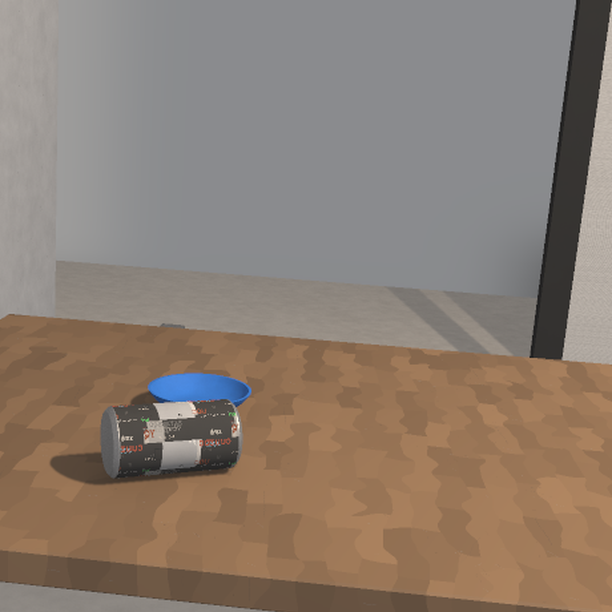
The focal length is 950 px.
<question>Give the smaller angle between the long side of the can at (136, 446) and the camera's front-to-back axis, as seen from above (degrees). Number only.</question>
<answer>65</answer>
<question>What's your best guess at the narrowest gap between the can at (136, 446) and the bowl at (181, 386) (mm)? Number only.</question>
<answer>81</answer>
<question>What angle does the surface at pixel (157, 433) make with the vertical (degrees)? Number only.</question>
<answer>30</answer>
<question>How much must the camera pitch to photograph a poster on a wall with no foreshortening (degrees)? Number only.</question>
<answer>12</answer>
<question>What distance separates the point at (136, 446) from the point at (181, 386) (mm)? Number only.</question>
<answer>275</answer>
